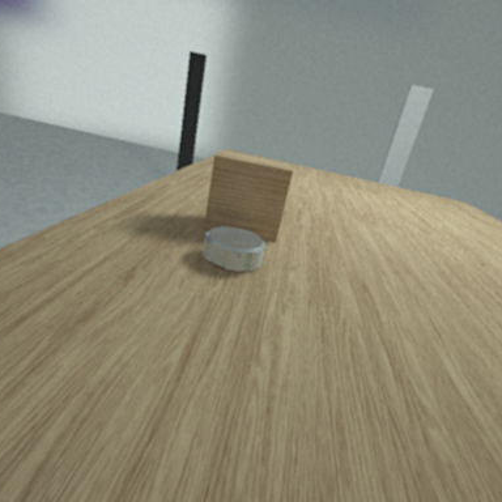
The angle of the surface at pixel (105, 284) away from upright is 90 deg.
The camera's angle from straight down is 67 deg.
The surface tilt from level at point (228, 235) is 0 deg.
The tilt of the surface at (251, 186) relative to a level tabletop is 90 deg.
